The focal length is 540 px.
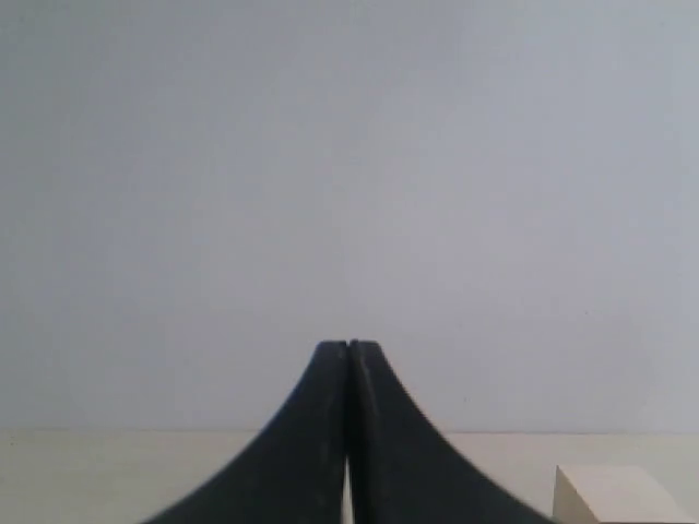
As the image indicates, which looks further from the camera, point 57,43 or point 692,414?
point 692,414

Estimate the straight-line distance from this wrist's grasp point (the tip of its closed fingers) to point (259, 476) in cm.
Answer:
5.4

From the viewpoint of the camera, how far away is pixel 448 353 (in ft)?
2.278

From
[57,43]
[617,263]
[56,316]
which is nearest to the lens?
[57,43]

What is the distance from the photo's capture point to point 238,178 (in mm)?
634

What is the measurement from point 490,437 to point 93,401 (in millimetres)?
502

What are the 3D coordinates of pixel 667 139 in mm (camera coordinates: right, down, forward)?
(393, -121, 665)

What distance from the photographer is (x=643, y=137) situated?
2.172ft

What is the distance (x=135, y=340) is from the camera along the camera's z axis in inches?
25.82

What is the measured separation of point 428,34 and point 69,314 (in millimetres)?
536

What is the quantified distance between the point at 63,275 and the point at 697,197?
77.8 centimetres

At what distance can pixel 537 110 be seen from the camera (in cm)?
64.7

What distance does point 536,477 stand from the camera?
614 mm

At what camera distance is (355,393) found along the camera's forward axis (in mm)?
95

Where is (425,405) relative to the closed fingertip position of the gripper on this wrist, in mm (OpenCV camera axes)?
(101, 187, 583)

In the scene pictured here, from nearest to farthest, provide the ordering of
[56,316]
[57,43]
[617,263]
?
[57,43]
[56,316]
[617,263]

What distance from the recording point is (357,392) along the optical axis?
3.72 inches

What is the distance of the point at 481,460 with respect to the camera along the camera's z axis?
646 millimetres

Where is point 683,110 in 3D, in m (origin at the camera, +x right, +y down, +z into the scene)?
(0.409, -0.155, 0.661)

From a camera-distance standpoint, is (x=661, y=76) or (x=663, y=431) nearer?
(x=661, y=76)

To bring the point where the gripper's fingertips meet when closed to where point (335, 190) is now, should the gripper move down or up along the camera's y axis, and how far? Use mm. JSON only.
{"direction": "up", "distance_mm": 89}

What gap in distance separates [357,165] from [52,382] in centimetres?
45.3

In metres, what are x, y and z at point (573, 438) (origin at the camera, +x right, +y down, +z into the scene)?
(0.297, 0.262, 0.709)

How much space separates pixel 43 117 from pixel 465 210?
19.67 inches

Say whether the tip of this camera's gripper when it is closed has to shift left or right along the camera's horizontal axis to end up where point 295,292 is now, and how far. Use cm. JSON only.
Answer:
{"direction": "left", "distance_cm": 6.5}

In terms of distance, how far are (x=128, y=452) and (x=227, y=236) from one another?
273 millimetres
